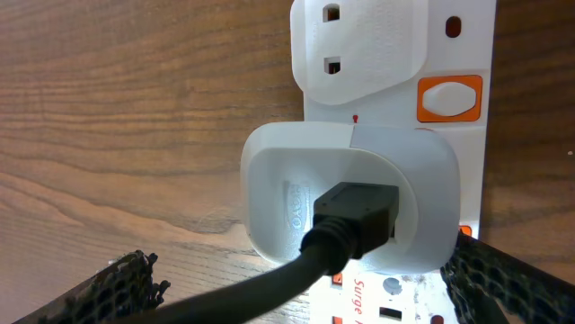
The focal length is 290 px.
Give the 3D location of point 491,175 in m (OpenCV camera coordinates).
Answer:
(0.086, 0.006, 0.120)

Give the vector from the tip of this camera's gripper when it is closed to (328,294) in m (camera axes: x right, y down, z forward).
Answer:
(0.020, 0.025, 0.035)

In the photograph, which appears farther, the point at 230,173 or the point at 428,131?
the point at 230,173

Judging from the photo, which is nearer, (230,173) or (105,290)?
(105,290)

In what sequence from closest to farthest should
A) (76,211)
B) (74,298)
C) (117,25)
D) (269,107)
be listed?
(74,298) < (269,107) < (117,25) < (76,211)

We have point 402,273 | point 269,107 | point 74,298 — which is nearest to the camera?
point 74,298

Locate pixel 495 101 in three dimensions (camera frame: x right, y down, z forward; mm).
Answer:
(84, -24, 115)

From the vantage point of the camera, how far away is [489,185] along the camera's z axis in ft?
0.397

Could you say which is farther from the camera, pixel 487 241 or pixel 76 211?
pixel 76 211

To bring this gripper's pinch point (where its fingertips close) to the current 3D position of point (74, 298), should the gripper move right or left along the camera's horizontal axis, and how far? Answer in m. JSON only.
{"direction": "left", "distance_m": 0.048}

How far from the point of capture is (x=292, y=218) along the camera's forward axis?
95 millimetres

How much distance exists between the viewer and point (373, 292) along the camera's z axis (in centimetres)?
12.0

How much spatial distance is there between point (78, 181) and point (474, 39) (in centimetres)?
26.5

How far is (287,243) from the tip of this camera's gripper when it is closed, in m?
0.008

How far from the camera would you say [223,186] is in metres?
0.174

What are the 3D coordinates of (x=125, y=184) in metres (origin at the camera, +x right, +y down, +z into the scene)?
(-0.114, 0.017, 0.207)

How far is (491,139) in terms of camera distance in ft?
0.386

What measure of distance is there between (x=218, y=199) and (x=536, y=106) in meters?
0.158

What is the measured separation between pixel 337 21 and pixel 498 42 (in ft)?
0.210

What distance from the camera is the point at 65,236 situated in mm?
246

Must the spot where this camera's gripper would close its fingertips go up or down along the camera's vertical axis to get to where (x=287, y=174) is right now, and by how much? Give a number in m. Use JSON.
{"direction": "up", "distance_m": 0.031}

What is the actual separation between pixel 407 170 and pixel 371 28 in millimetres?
55

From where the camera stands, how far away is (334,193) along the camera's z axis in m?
0.072

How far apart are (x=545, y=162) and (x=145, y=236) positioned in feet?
0.751

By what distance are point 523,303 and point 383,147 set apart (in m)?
0.045

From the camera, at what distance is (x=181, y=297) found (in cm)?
20.5

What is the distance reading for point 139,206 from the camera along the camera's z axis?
0.673 feet
